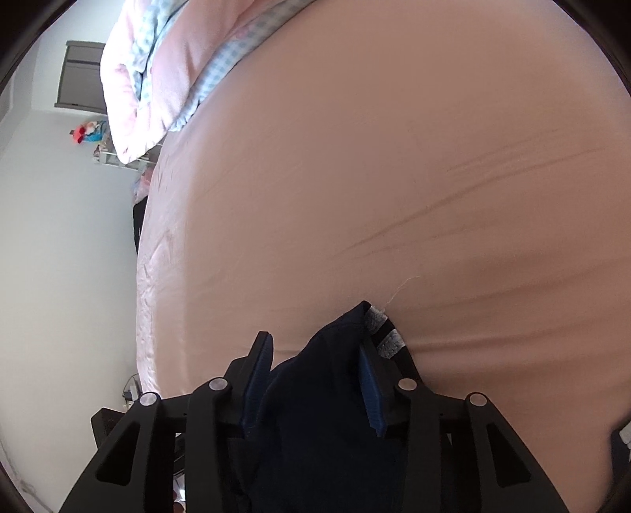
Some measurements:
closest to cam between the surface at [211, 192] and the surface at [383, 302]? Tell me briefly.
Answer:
The closer one is the surface at [383, 302].
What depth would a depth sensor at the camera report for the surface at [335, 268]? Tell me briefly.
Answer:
Roughly 13.4 centimetres.
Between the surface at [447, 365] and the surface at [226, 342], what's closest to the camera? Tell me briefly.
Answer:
It's the surface at [447, 365].
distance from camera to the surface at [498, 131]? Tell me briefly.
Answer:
I'd estimate 7.4 centimetres.
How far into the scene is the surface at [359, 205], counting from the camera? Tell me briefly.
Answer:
12.7 centimetres, roughly.
